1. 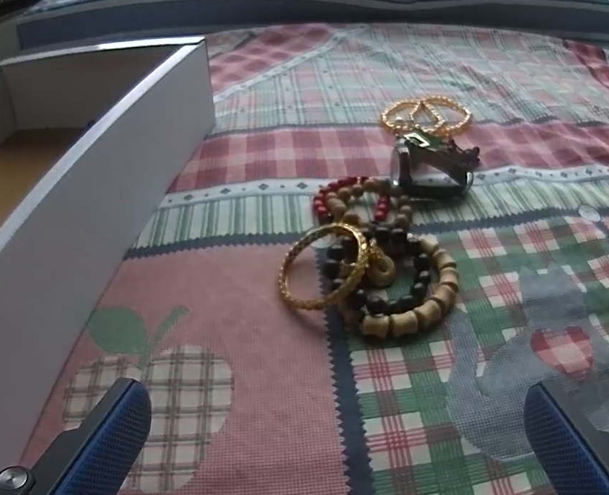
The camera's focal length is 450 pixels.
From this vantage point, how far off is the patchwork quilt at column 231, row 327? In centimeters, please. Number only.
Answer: 28.0
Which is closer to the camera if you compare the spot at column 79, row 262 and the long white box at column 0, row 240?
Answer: long white box at column 0, row 240
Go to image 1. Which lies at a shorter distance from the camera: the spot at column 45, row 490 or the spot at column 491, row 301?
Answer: spot at column 45, row 490
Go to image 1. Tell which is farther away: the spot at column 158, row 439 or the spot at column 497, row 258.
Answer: spot at column 497, row 258
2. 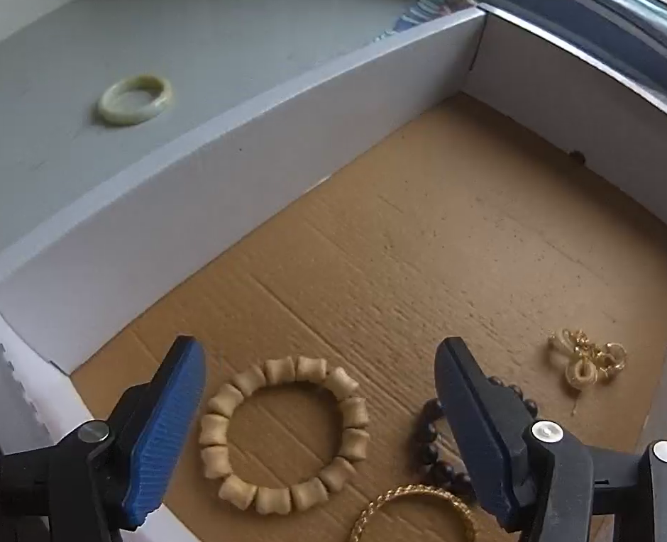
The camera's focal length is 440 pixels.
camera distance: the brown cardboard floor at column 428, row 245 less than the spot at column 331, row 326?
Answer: No.
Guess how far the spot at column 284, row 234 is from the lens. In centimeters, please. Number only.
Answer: 28.9
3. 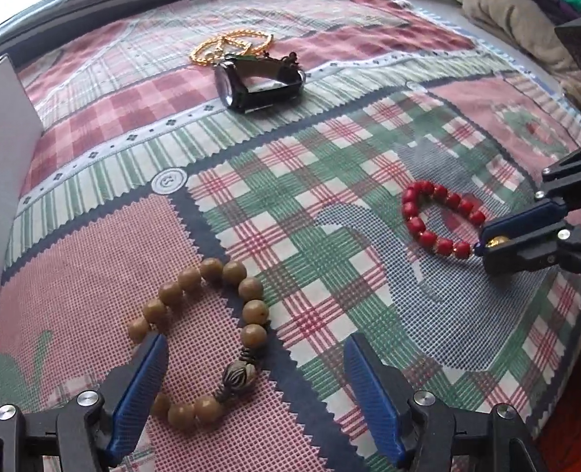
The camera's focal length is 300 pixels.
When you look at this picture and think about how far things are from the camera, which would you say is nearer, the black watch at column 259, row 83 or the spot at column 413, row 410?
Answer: spot at column 413, row 410
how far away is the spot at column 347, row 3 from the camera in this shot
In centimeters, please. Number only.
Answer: 47.3
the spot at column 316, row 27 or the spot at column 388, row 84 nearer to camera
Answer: spot at column 388, row 84
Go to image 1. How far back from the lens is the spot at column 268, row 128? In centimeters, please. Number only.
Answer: 45.6
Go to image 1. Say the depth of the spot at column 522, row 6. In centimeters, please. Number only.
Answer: 67.1
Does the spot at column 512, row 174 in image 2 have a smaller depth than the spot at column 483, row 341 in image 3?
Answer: No.
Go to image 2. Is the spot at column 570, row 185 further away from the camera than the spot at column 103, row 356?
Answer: Yes.
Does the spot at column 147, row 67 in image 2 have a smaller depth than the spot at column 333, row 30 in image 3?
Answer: No.
